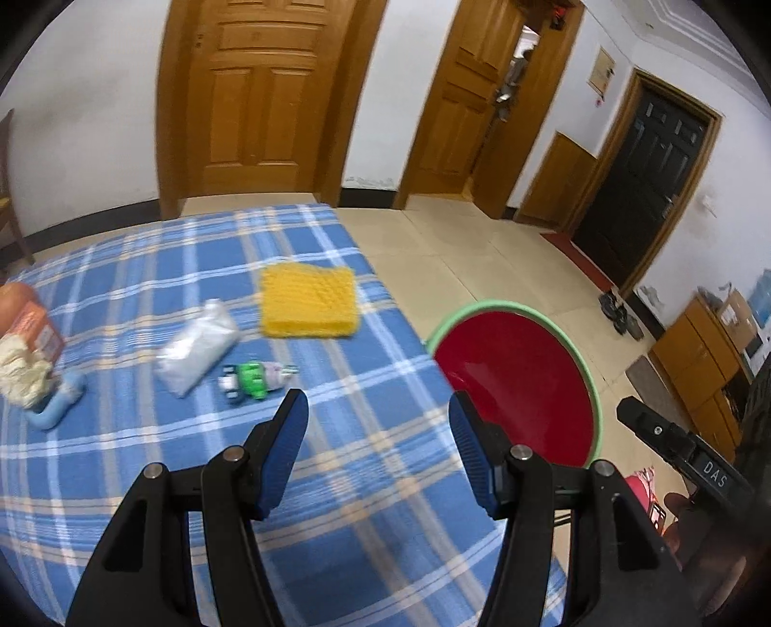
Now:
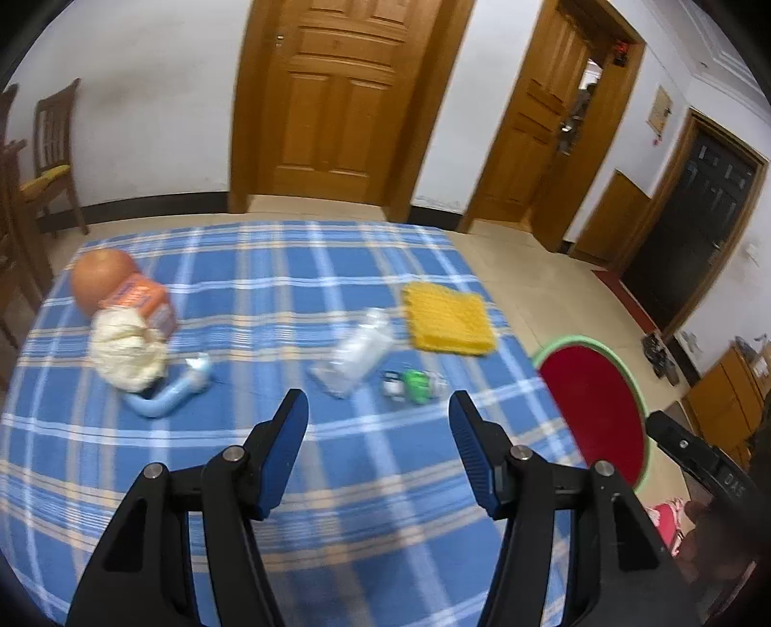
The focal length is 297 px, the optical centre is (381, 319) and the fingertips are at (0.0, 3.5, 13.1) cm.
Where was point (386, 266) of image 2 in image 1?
[253, 252]
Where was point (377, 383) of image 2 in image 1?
[216, 378]
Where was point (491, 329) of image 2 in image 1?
[360, 305]
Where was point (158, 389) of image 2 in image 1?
[47, 403]
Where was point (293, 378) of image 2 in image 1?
[145, 380]
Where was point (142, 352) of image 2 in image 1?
[26, 371]
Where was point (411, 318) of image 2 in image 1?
[263, 304]
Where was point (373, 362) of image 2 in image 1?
[208, 357]
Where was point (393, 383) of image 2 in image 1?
[228, 377]
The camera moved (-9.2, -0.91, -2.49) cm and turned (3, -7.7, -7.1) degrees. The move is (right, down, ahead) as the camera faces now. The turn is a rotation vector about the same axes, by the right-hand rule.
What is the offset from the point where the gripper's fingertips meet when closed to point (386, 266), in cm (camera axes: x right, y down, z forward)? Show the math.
Same point in image 1: (253, 252)
Lens distortion: too large to triangulate
Depth by eye ≈ 32.9 cm
Right of the camera = (x - centre x) * depth / focal length = (386 - 381) * 32.9 / 297 = 0.6 cm
Down from the camera = (y - centre y) * depth / focal length = (266 - 319) * 32.9 / 297 = -5.9 cm
From the fingertips = (right, down, depth) - fingertips = (0.6, -5.9, 32.9) - (0.0, 3.5, 13.1) = (0.6, -9.4, 19.8) cm
Between the fingers? no
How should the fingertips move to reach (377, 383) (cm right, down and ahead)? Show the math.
Same point in image 1: (216, 378)
Lens distortion: too large to triangulate
Depth by eye ≈ 22.3 cm
Right of the camera = (x - centre x) * depth / focal length = (377 - 381) * 22.3 / 297 = -0.3 cm
Down from the camera = (y - centre y) * depth / focal length = (383 - 319) * 22.3 / 297 = 4.8 cm
From the fingertips = (right, down, depth) - fingertips = (-0.3, 4.8, 22.3) - (0.0, 3.5, 13.1) = (-0.3, 1.3, 9.2) cm
Between the fingers? no
